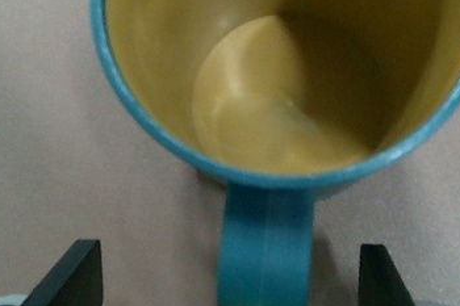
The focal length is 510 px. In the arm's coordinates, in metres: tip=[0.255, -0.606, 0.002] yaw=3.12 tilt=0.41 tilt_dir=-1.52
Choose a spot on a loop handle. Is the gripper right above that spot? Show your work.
Loop handle: pixel (263, 256)
Going straight down, the gripper lands at: (231, 276)
Offset right in the image ≈ 0.013 m
Offset up in the image ≈ 0.006 m
Image right, in the arm's axes = (cos(yaw), sin(yaw)) = (cos(3.12), sin(3.12)) = (-1.000, 0.022)
Image up, in the arm's axes = (-sin(yaw), cos(yaw)) = (-0.022, -1.000)
Move = offset right × image right + offset up × image up = 0.013 × (-1.000, 0.022) + 0.006 × (-0.022, -1.000) = (-0.013, -0.006) m
Goal = tip + move = (0.255, -0.606) + (-0.013, -0.006) = (0.242, -0.612) m
Length of the move = √((-0.013)² + (-0.006)²) = 0.014 m
Lined up (within 0.02 m)? 0.014 < 0.02, so yes
